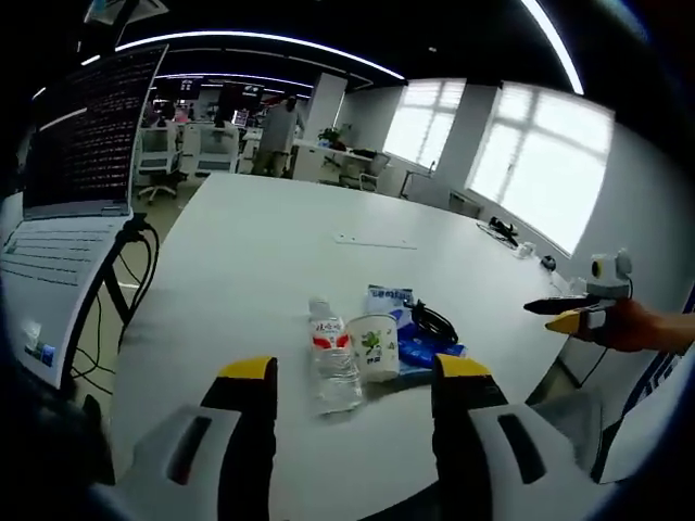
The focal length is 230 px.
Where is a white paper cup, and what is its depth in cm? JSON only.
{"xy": [373, 333], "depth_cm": 29.0}
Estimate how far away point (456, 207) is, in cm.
239.1
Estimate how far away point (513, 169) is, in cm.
220.4
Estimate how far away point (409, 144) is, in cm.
393.2
